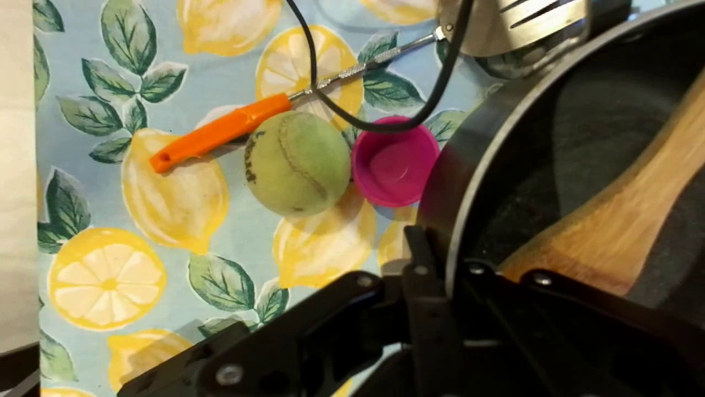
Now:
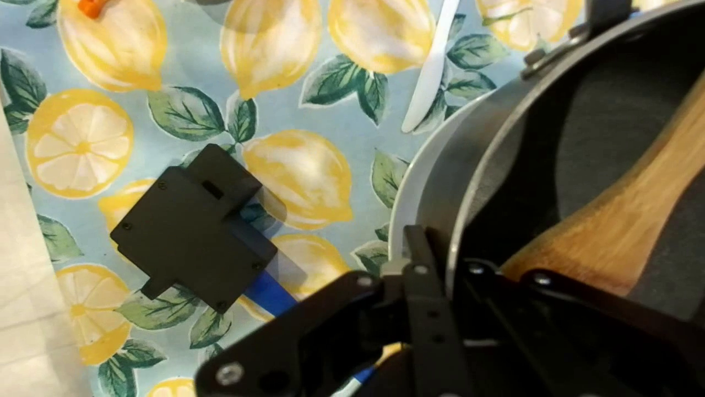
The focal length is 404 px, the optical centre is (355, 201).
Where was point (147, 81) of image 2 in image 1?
[194, 245]
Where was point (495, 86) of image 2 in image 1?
hidden
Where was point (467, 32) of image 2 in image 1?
hidden
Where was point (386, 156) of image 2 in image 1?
hidden
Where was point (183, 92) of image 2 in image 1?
[225, 265]
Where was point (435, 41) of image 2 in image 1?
hidden
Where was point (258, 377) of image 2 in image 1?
on the gripper
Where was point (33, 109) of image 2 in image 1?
[71, 236]
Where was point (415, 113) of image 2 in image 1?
hidden
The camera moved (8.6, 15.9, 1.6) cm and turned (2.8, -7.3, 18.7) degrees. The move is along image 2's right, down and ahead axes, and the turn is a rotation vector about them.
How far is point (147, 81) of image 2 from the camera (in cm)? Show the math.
Match in image 1: (194, 245)
Lens distortion: small
Corrected for the turn = (194, 245) rotated by (-2.8, 7.3, -18.7) degrees = (274, 303)
Parallax in y = 303 - 81 = 222 px
Pixels from centre = 303 - 201 = 102 px
Depth = (focal length × move down - pixels from centre × move ahead) / parallax = (404 × 15.9 - 102 × 1.6) / 222 = (6423.6 - 163.2) / 222 = 6260.4 / 222 = 28.2 cm
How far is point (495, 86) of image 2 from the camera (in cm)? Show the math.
Match in image 1: hidden, so can't triangulate
Depth by eye ≈ 28.5 cm
